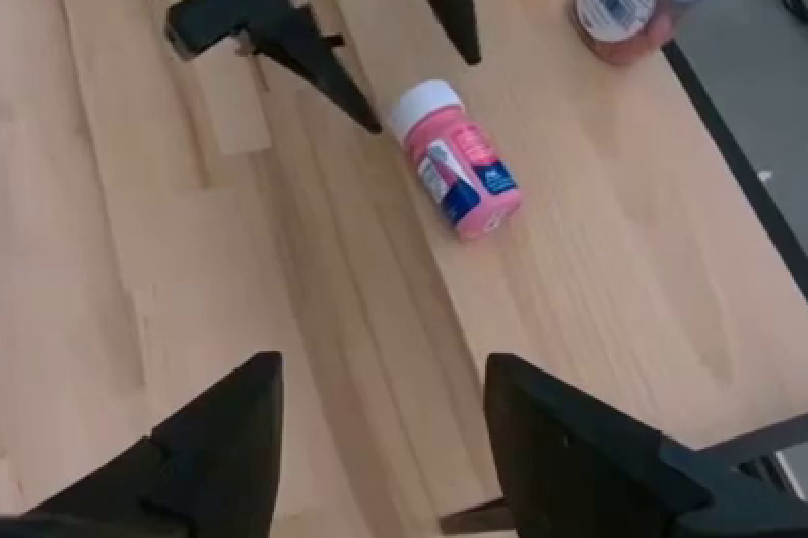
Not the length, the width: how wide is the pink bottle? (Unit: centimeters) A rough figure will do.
Approximately 4 centimetres.
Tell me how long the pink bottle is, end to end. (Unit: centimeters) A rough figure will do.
Approximately 8 centimetres.
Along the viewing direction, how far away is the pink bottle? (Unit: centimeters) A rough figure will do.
Approximately 32 centimetres.
